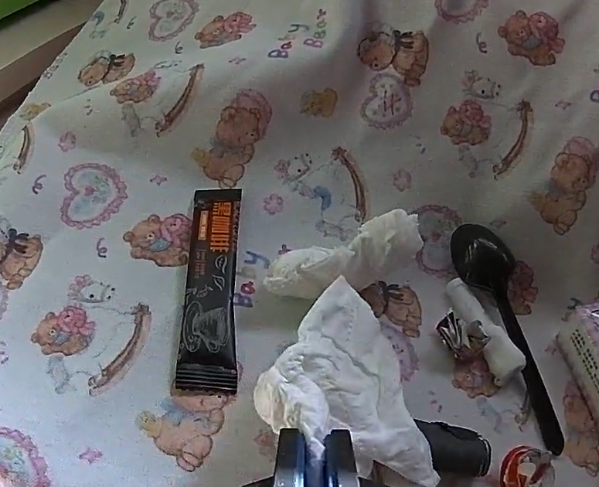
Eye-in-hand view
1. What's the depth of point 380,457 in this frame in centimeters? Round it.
13
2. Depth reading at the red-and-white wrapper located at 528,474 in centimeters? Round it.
15
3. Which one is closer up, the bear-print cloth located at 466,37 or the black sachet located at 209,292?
black sachet
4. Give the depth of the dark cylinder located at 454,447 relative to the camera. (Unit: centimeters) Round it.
15
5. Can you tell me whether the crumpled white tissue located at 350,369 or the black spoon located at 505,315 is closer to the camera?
crumpled white tissue
